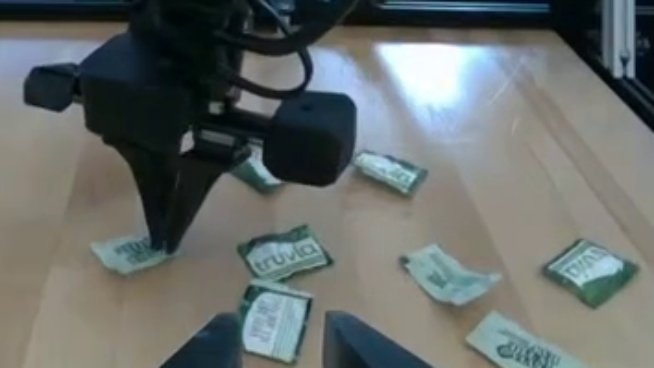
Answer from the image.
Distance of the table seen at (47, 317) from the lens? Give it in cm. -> ~30.6cm
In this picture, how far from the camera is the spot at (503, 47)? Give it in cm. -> ~67.4cm
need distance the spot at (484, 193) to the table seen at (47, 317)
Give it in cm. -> ~31.1cm
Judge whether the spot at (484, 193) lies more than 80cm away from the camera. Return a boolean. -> False
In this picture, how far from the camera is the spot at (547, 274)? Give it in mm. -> ~392mm
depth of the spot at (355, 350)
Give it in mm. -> ~89mm
